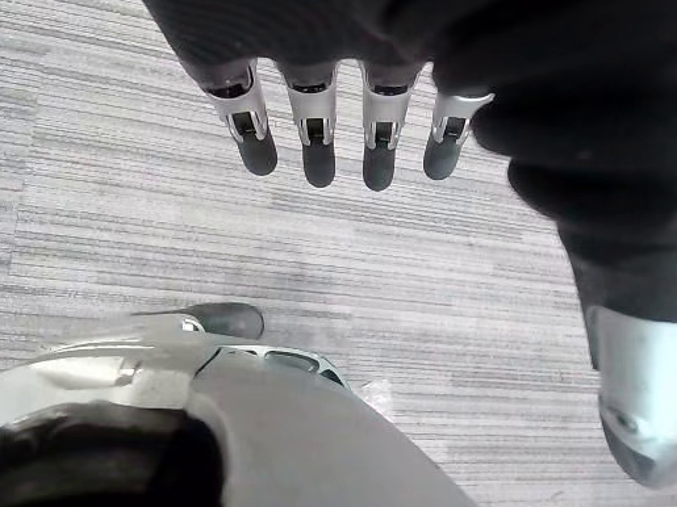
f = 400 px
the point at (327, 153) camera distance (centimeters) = 17.2
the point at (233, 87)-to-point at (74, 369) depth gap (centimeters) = 5.3
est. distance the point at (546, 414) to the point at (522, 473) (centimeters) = 10.4
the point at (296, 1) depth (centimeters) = 7.0
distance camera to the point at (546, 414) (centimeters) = 62.9
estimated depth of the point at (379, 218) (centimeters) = 58.5
